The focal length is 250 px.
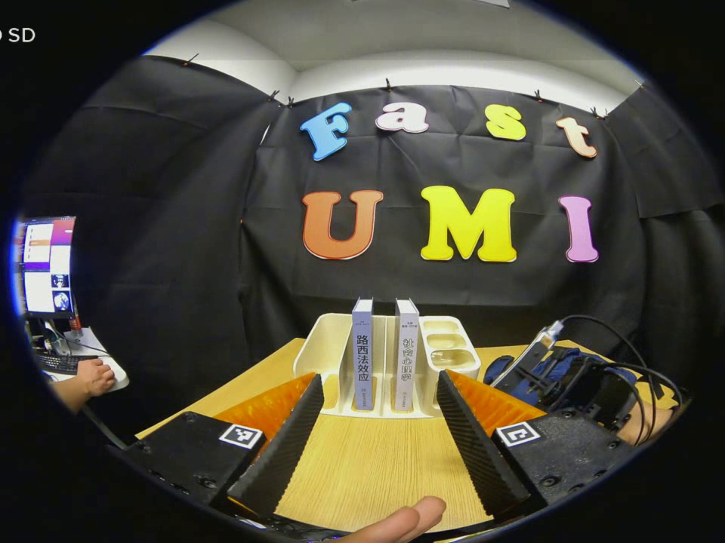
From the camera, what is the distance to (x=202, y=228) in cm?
73.6

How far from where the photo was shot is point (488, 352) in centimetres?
69.1

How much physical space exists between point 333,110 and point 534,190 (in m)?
0.929

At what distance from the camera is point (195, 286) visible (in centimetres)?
72.2

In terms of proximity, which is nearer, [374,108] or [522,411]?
[522,411]

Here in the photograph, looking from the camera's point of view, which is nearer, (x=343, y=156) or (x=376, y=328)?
(x=376, y=328)

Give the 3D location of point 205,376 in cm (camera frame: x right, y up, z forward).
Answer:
(-62.1, -45.1, 70.3)

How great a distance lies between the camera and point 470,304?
75.7 centimetres

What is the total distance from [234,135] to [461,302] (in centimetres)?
120.0

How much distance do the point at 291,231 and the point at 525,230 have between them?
0.864 metres

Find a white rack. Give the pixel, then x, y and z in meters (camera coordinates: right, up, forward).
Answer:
(326, 354), at (-0.095, -0.241, 0.580)

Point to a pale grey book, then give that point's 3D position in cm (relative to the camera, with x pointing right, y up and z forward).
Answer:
(405, 366), at (7.5, -19.3, 39.6)

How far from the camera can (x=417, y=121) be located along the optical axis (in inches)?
31.55

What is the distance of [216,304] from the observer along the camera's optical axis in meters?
0.795

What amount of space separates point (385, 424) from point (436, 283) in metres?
0.566

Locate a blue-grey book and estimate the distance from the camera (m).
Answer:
(362, 362), 0.401 m

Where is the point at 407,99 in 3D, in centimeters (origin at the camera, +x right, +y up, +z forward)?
(17.6, 88.5, 81.0)

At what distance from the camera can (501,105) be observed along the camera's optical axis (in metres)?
0.715

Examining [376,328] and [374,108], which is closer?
[376,328]

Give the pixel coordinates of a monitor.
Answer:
(46,263)

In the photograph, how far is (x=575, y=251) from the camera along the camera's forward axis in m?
0.612
